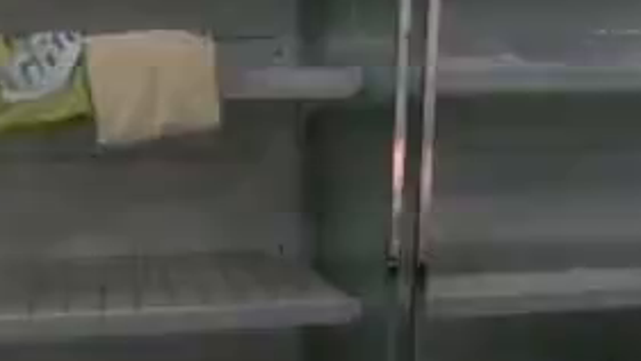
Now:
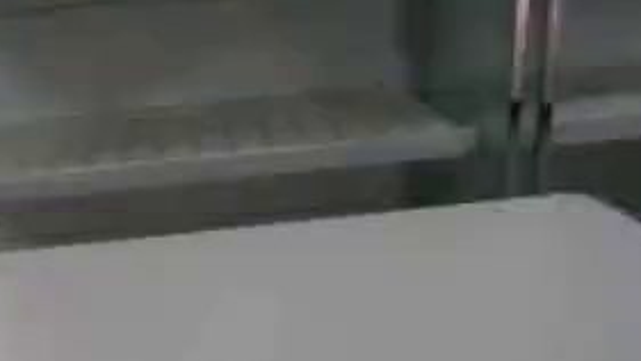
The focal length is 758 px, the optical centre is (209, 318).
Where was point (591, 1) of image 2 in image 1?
[465, 188]
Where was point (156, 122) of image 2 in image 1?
[66, 273]
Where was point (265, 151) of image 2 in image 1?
[167, 310]
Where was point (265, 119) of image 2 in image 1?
[170, 278]
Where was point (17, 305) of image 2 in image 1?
out of view
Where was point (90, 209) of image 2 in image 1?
out of view
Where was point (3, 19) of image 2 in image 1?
out of view
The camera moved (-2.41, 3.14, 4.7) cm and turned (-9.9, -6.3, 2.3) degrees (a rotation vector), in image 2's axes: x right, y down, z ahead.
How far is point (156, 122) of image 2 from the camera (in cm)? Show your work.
In image 1: (66, 273)
Lens distortion: small
With the camera's turn undone = (66, 273) rotated by (9.9, 6.3, -2.3) degrees = (144, 145)
Shift in y = 145 - 122 = 23 px
Pixels from centre = 145 - 318 = -173 px
Depth = (focal length · move down - pixels from centre · move ahead) / shift = (758 · 3.14 - (-173) · 4.7) / 23 = (2380.12 - (-813.1)) / 23 = 3193.22 / 23 = 138.8 cm
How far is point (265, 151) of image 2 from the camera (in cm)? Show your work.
In image 1: (167, 310)
Lens distortion: small
With the camera's turn undone = (167, 310) rotated by (9.9, 6.3, -2.3) degrees = (248, 177)
Shift in y = 177 - 151 = 26 px
Pixels from centre = 177 - 318 = -141 px
Depth = (focal length · move down - pixels from centre · move ahead) / shift = (758 · 3.14 - (-141) · 4.7) / 26 = (2380.12 - (-662.7)) / 26 = 3042.82 / 26 = 117.0 cm
